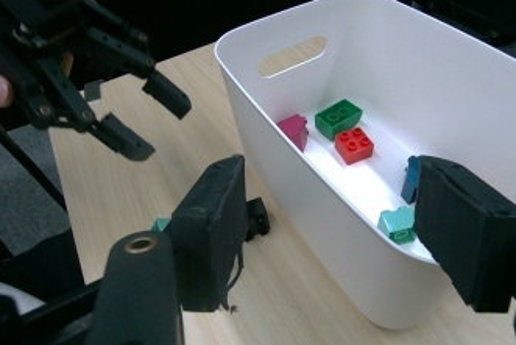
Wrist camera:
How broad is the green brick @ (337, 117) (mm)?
35 mm.
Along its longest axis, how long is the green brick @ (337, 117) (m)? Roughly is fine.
0.05 m.
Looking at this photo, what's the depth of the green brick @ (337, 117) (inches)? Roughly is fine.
15 in.
